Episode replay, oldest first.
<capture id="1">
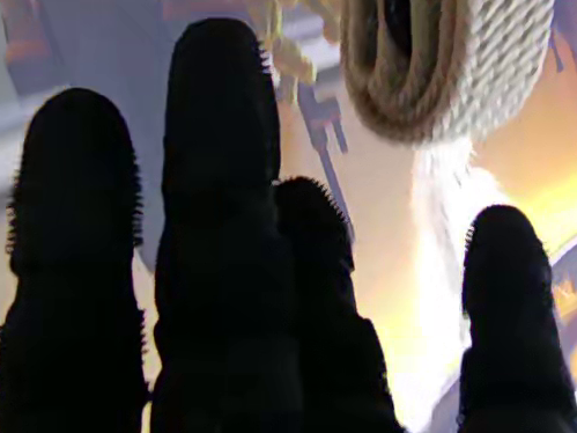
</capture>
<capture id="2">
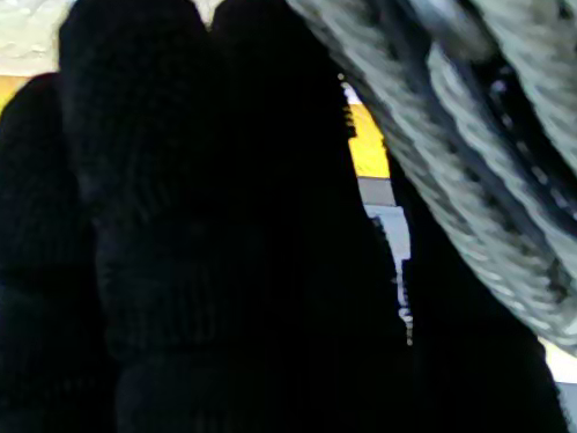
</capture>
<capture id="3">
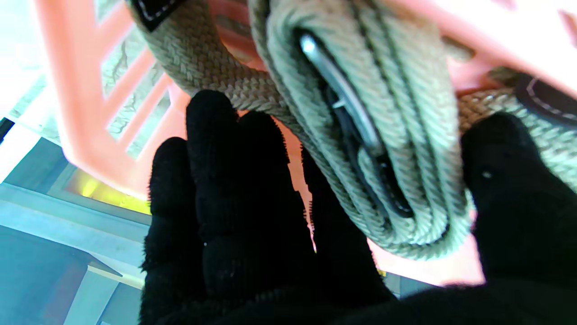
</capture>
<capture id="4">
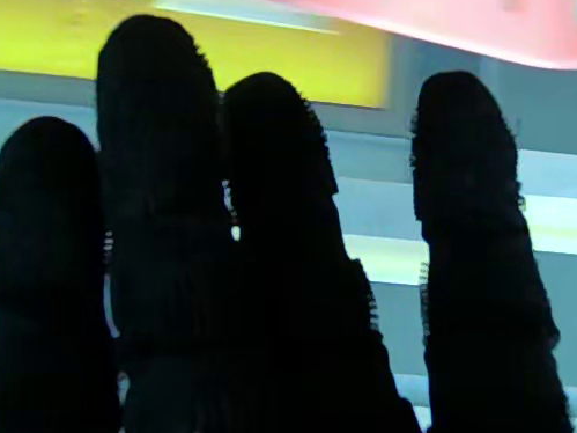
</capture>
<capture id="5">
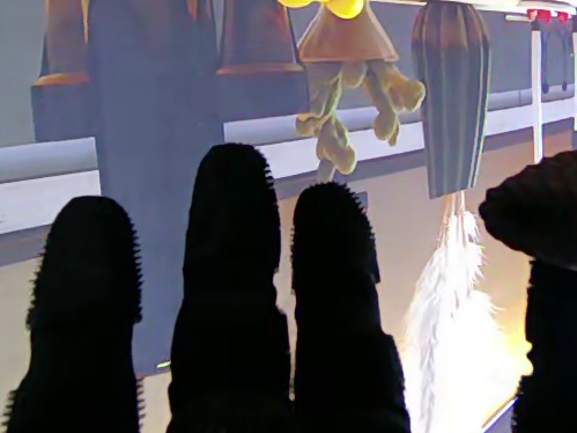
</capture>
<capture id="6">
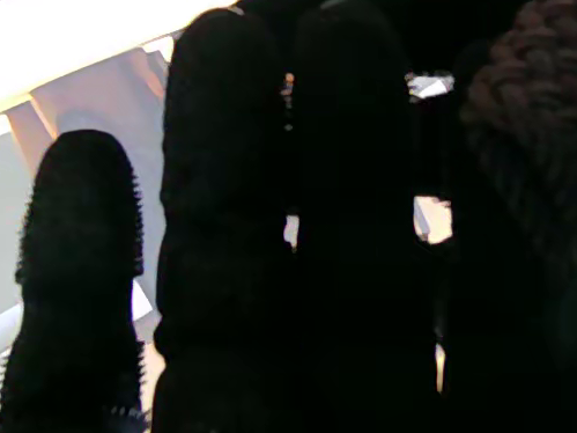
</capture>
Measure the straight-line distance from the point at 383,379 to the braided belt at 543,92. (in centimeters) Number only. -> 4.9
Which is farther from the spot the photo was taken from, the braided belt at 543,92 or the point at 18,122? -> point at 18,122
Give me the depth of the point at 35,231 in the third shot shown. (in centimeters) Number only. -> 45.7
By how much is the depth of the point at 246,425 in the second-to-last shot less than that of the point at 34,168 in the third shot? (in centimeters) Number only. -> 43.0
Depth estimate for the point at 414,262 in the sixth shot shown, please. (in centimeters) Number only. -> 9.9
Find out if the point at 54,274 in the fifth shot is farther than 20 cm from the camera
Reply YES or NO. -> NO
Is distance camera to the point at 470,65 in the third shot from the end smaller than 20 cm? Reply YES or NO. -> NO
